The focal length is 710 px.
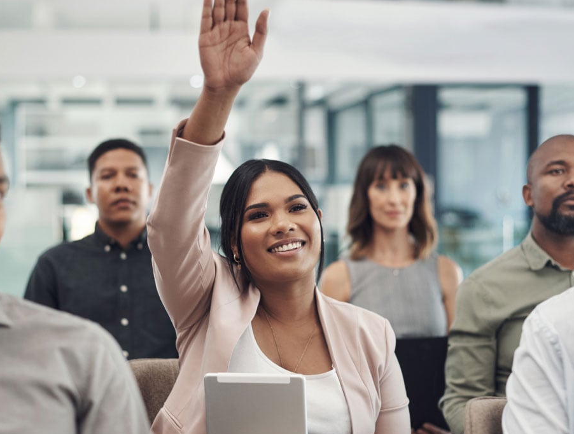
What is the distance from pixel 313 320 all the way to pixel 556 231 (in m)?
0.88

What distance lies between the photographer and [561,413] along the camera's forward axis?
1.43 metres

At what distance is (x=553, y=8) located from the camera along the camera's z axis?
20.4 feet

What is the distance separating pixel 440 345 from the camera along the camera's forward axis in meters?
2.47

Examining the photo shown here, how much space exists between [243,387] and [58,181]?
475cm

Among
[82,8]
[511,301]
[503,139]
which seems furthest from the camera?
[503,139]

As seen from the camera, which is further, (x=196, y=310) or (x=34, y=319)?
(x=196, y=310)

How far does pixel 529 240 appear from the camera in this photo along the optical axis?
2.30m

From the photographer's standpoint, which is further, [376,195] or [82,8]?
[82,8]

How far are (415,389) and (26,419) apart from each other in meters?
1.68

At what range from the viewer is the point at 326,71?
591 cm

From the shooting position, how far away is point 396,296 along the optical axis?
9.82ft

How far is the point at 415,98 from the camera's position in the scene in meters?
6.39

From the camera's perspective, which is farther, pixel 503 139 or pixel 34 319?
pixel 503 139

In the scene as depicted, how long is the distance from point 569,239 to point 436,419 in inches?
31.7

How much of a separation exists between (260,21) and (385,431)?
3.36 feet

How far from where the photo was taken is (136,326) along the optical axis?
107 inches

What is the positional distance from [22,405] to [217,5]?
2.92 ft

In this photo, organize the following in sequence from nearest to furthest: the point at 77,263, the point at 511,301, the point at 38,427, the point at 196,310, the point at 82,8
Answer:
the point at 38,427 → the point at 196,310 → the point at 511,301 → the point at 77,263 → the point at 82,8

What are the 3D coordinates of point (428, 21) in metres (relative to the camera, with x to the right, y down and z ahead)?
(1.20, -1.65, 5.97)

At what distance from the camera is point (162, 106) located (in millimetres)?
5957

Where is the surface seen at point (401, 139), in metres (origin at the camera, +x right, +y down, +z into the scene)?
(1.05, -0.71, 6.47)

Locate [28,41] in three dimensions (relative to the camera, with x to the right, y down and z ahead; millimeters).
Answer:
(-2007, -1365, 5479)
